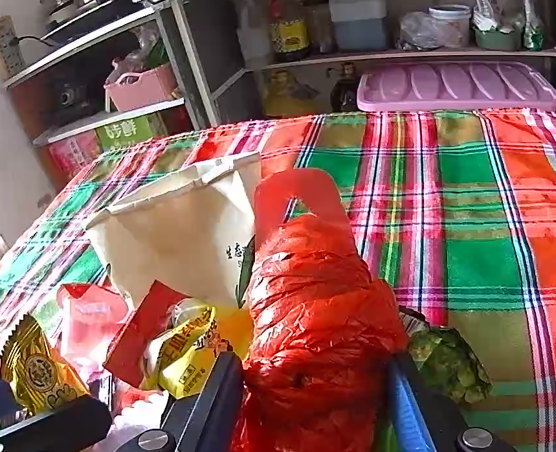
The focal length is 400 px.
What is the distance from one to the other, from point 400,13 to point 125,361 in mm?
1255

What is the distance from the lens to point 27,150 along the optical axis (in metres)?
1.19

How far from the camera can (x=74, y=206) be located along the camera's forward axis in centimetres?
41.1

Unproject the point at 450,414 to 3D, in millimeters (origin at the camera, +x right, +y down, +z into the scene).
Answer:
(39, 43, 78)

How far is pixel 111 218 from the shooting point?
6.93 inches

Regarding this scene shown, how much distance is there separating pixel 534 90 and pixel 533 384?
38.07 inches

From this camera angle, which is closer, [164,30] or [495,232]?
[495,232]

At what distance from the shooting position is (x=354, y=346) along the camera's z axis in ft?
0.34

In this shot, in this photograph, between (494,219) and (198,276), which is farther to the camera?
(494,219)

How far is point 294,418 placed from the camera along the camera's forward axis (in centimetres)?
10.2

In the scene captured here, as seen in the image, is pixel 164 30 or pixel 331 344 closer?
pixel 331 344

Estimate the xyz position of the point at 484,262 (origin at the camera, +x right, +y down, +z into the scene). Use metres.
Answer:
(0.114, 0.019, 0.200)

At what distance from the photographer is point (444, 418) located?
7.7 centimetres

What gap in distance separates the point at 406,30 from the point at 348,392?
1.14m

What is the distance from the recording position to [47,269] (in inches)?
12.56

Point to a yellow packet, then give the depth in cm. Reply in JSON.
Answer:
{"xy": [184, 348], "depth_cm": 13.8}

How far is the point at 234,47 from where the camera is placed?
116.1cm

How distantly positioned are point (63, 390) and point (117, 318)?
107 millimetres

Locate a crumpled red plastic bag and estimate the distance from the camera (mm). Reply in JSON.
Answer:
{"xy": [320, 322], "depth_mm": 105}

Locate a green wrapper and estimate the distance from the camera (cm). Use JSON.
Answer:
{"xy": [450, 364], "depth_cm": 12.2}
